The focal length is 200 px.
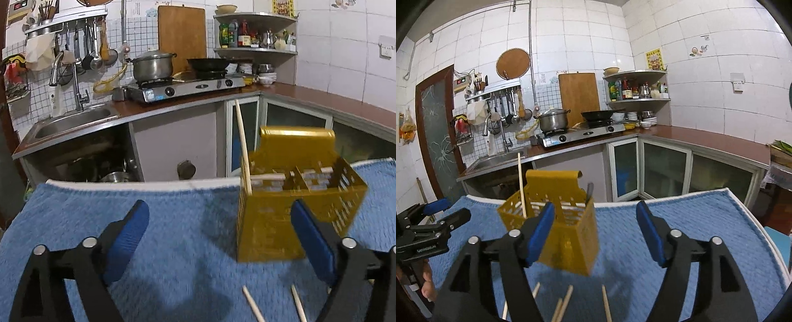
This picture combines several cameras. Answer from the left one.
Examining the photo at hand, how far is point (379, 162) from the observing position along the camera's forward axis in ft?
1.30

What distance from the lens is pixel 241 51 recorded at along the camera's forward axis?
1.64m

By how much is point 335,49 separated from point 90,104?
1.90m

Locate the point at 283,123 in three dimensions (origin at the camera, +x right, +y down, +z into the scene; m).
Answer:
(0.573, -0.249, 1.228)

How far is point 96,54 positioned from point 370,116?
169.6 centimetres

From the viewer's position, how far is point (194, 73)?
4.659 feet

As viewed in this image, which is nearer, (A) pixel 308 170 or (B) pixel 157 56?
(A) pixel 308 170

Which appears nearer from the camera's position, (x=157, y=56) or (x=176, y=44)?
(x=157, y=56)

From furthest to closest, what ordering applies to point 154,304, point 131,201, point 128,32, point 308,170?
1. point 128,32
2. point 131,201
3. point 308,170
4. point 154,304

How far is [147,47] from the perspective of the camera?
1.27 metres

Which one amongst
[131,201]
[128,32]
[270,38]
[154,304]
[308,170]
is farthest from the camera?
[270,38]

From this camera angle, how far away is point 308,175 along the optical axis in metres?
0.25

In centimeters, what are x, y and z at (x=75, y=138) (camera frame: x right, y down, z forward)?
(-60.5, -10.1, 83.9)

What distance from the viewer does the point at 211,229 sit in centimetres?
30.6

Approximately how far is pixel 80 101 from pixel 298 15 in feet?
6.14

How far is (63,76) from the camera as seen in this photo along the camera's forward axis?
39.47 inches

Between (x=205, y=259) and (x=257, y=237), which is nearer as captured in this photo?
(x=257, y=237)

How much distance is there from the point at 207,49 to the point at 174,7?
497mm

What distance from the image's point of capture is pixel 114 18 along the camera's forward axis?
1.03 meters

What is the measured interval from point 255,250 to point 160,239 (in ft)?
0.48

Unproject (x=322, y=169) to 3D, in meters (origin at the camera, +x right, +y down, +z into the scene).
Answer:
(0.174, 0.014, 0.240)

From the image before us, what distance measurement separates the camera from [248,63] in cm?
165.4

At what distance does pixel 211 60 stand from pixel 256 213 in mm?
1215
